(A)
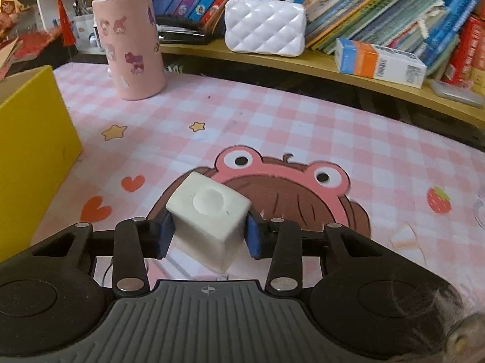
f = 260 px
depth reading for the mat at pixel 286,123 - 30.9 cm
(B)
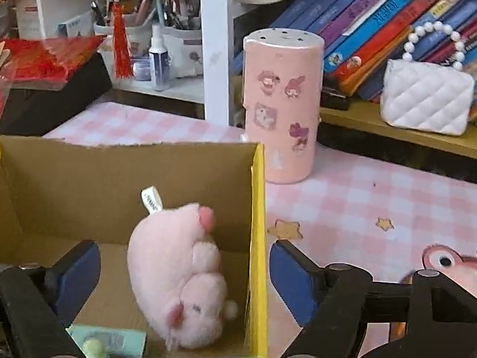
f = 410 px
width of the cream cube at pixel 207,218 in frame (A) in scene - 4.2 cm
